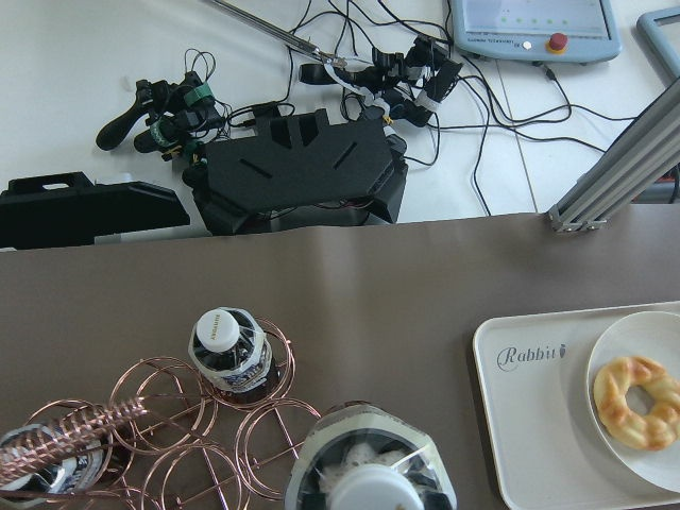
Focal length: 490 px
Q1. What's the grasp width for the white cap at 218,329?
A1. roughly 3.2 cm

Q2. Which of the white cap at 218,329 and the tray at 554,459 is at the greater distance from the camera?
A2. the tray

Q3. Find the distance between the plate at 645,334 and the camera.
A3. roughly 59.9 cm

